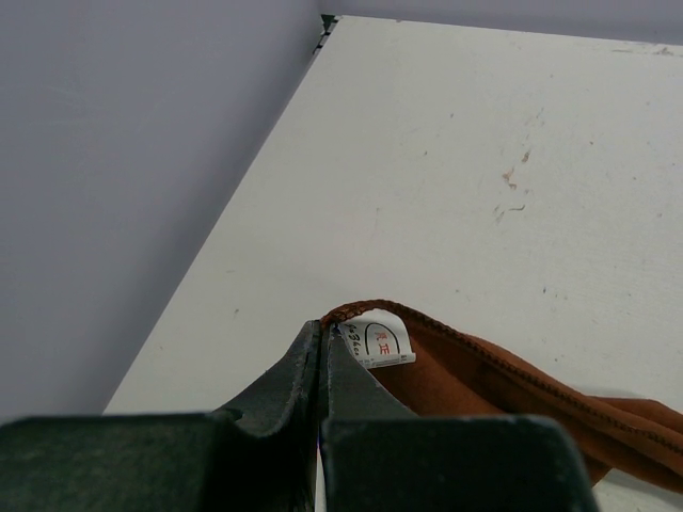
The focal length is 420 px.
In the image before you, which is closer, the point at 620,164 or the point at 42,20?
the point at 42,20

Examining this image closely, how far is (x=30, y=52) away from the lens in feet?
1.006

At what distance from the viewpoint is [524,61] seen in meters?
0.509

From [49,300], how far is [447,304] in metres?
0.360

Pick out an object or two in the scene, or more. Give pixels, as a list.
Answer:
- white care label (379,339)

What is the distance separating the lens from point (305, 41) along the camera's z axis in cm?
62.5

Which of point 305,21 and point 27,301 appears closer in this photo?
point 27,301

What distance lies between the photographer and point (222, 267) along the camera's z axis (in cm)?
45.6

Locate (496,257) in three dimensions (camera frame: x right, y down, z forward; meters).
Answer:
(0.143, -0.002, 0.400)

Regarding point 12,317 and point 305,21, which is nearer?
point 12,317

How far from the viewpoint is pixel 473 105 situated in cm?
49.2

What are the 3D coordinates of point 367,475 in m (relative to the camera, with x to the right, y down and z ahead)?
(0.001, 0.016, 0.031)

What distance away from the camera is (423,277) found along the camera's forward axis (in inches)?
15.97

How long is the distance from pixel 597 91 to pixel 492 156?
0.148 m

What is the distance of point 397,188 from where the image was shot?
0.459 metres

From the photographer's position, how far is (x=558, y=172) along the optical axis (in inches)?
16.90

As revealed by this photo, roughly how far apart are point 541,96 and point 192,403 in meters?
0.502

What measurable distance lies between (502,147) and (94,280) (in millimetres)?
445
